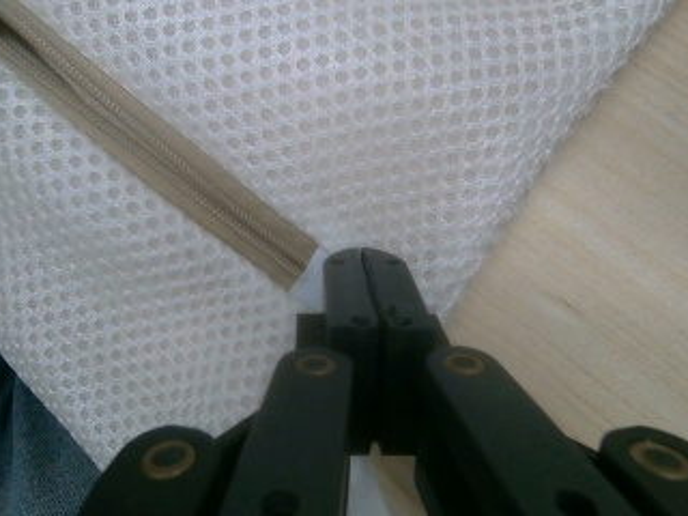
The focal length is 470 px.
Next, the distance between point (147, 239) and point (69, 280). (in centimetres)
~3.0 centimetres
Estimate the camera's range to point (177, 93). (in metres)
~0.110 metres
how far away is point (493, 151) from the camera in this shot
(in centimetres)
~10.6 centimetres
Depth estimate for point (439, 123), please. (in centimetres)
~10.7 centimetres
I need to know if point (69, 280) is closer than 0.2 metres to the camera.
yes
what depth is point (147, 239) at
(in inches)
~3.8 inches
